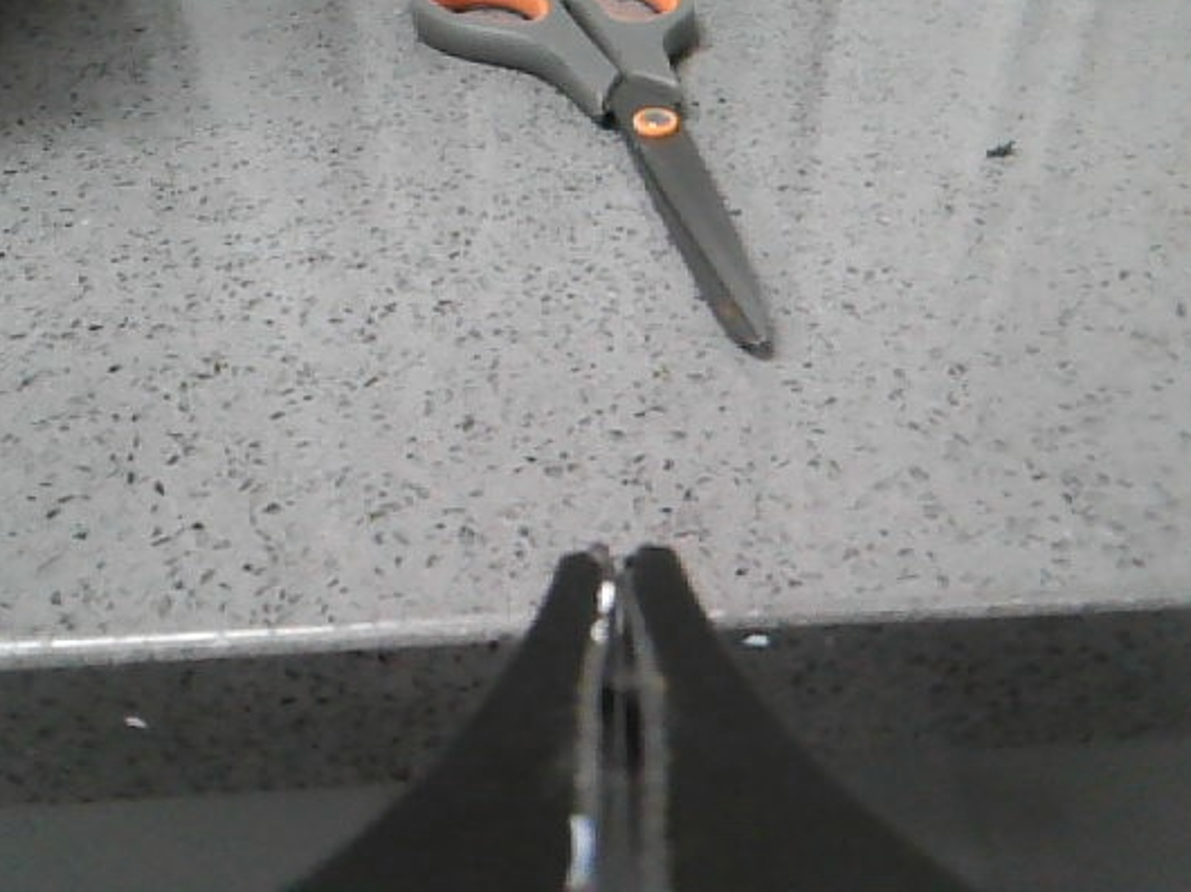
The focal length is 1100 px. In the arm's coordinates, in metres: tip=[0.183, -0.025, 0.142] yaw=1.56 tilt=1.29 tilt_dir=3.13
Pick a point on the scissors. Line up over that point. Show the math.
Scissors: pixel (556, 28)
Where the gripper would land: (627, 816)
Gap right in the image ≈ -0.014 m
Gap up in the image ≈ 0.221 m
Image right, in the arm's axes = (cos(yaw), sin(yaw)) = (cos(1.56), sin(1.56)) = (0.011, 1.000)
Image up, in the arm's axes = (-sin(yaw), cos(yaw)) = (-1.000, 0.011)
Move = gap right × image right + gap up × image up = -0.014 × (0.011, 1.000) + 0.221 × (-1.000, 0.011) = (-0.221, -0.012) m
Target = tip + move = (0.183, -0.025) + (-0.221, -0.012) = (-0.038, -0.037) m
Distance to move = √((-0.221)² + (-0.012)²) = 0.221 m
Already lined up (within 0.02 m)? 0.221 ≥ 0.02, so no
